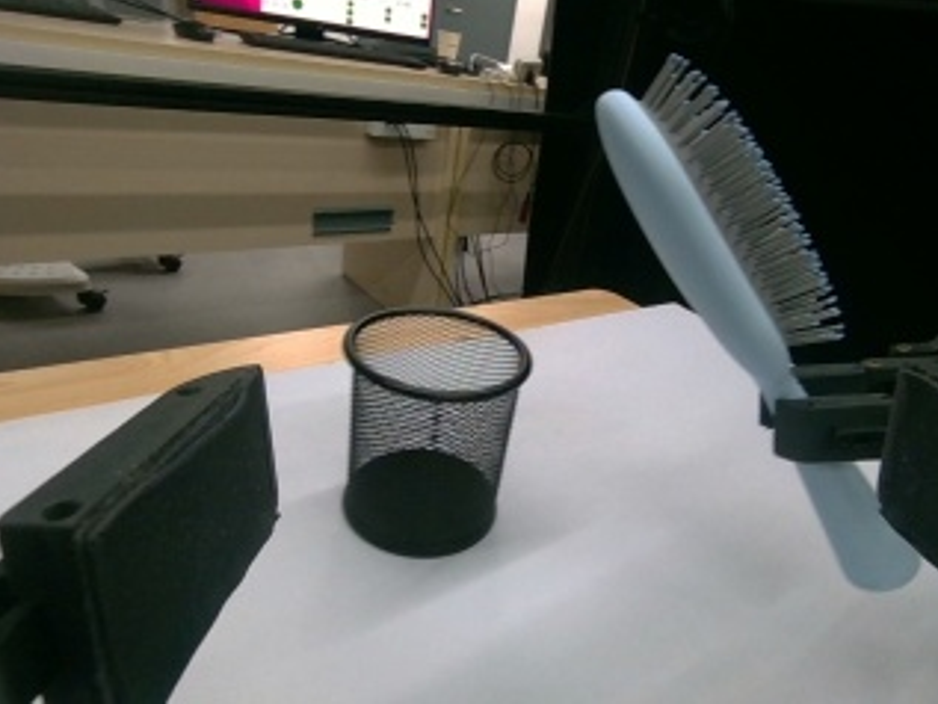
Q: How long is the cup at 442,362? In cm, please. Leave out the unit.
A: 12.4
Q: Wider than 11 centimeters? I mean the cup at 442,362. Reply YES or NO.
A: NO
Q: Between the cup at 442,362 and the monitor at 400,28, how far is it? In cm, please. Leave out the unit.
A: 166.5
